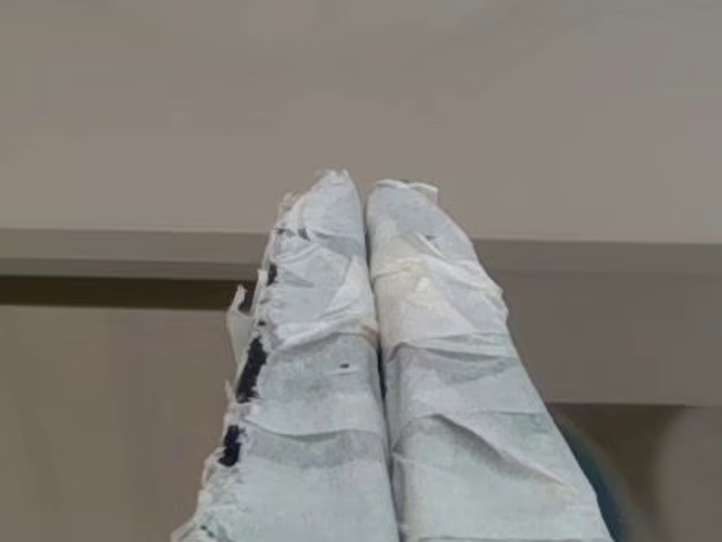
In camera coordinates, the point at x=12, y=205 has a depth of 33.8cm.
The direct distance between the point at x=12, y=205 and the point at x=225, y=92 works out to 9.5cm.
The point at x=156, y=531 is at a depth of 44.6cm.
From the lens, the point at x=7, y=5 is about 42.4cm away.
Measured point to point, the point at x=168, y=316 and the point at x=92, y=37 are 13.0cm apart.
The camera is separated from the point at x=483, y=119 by 39.0cm.
